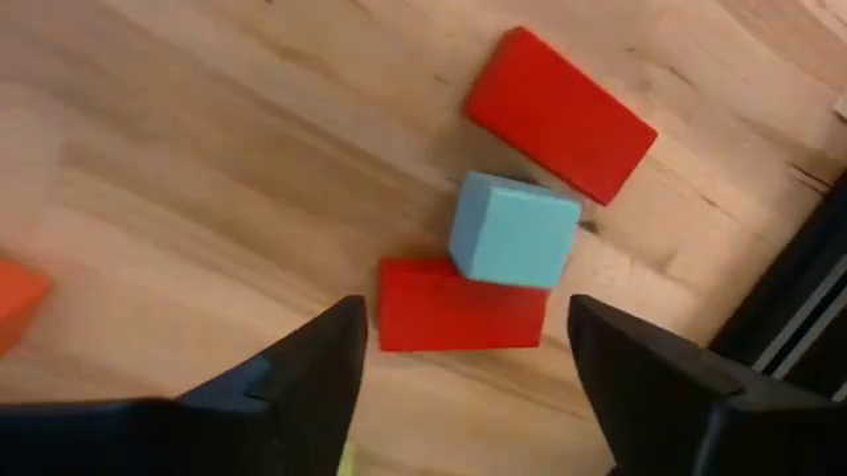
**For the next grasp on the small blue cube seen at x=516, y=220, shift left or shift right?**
right

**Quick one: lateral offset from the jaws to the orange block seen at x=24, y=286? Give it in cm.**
left 14.0 cm

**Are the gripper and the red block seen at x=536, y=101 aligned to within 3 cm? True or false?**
false

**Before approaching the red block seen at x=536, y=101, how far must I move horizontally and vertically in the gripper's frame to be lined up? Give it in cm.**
right 2.2 cm; up 4.9 cm

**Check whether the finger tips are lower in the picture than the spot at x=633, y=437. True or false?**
false

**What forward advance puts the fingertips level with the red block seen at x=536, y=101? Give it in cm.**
4.8 cm

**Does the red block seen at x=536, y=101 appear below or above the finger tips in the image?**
above

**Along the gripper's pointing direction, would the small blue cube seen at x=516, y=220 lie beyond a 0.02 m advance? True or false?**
true

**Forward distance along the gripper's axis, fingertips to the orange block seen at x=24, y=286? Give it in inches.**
1.0 in

